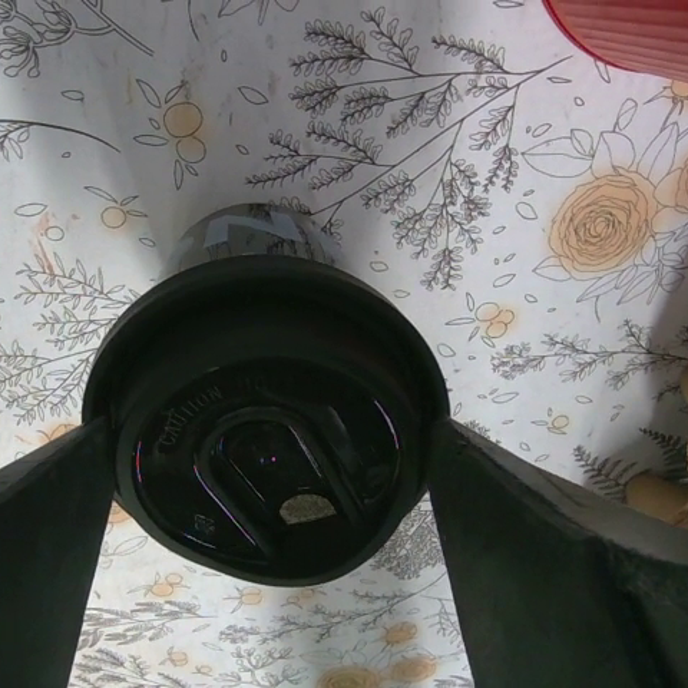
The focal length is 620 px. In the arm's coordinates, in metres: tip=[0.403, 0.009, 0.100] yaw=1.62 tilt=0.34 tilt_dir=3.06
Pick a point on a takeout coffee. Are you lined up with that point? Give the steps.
Takeout coffee: pixel (267, 416)
Spot straight below the gripper: (267, 427)
Offset right in the picture ≈ -0.001 m
Offset up in the picture ≈ 0.010 m
Picture right, in the arm's axes = (cos(yaw), sin(yaw)) = (cos(1.62), sin(1.62)) = (-0.049, 0.999)
Picture up, in the arm's axes = (-sin(yaw), cos(yaw)) = (-0.999, -0.049)
Move = offset right × picture right + offset up × picture up = -0.001 × (-0.049, 0.999) + 0.010 × (-0.999, -0.049) = (-0.010, -0.001) m
New position = tip + move = (0.403, 0.009) + (-0.010, -0.001) = (0.393, 0.008) m
Length of the move = √((-0.010)² + (-0.001)²) = 0.010 m
Lined up (within 0.02 m)? 0.010 < 0.02, so yes
